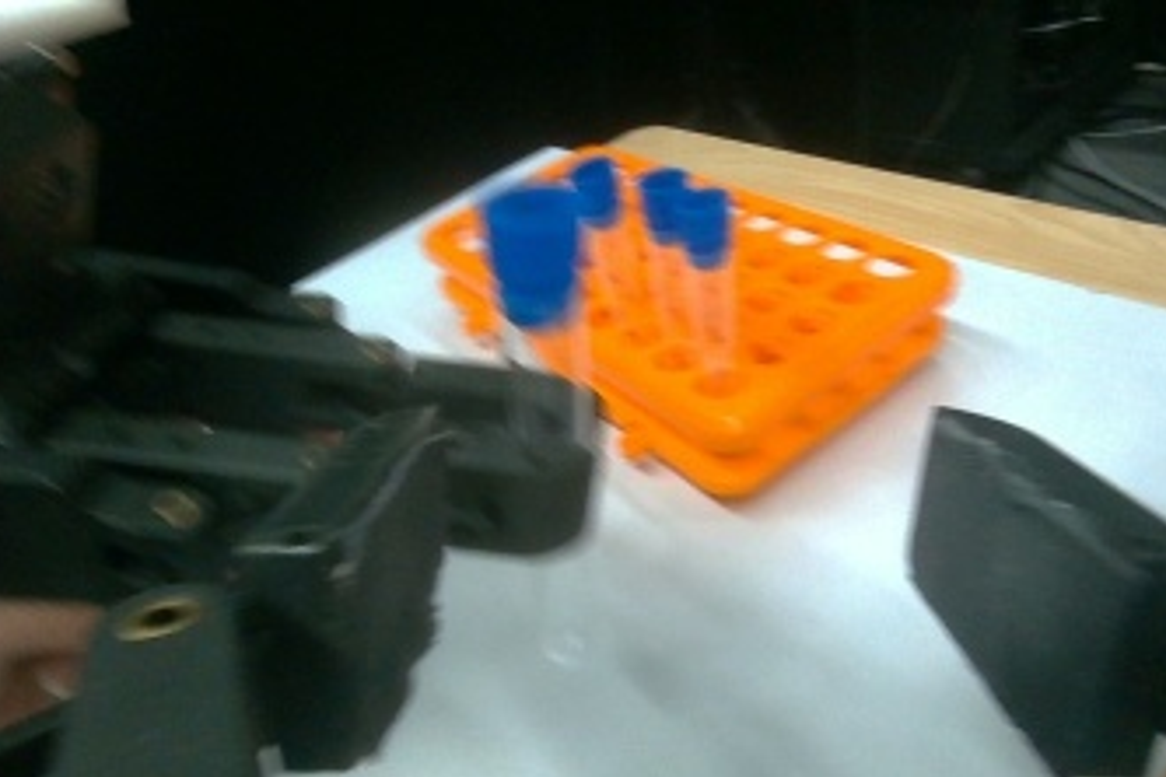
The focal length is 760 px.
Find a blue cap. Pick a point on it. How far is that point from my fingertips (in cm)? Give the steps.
Where the fingertips would meet: pixel (664, 463), depth ≈ 11.2 cm
Blue cap: pixel (530, 218), depth ≈ 11.8 cm
Forward = object depth - fingertip depth = 11.8 - 11.2 = 0.6 cm
Right of the fingertips ≈ -2.0 cm
Down from the fingertips ≈ -3.7 cm
Total distance = √(forward² + right² + down²) = √(0.6² + (-2.0)² + (-3.7)²) = 4.2 cm
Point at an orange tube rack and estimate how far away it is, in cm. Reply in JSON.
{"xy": [838, 288], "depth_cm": 28.8}
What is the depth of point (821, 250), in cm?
30.9
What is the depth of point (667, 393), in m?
0.26
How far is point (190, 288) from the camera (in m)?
0.16
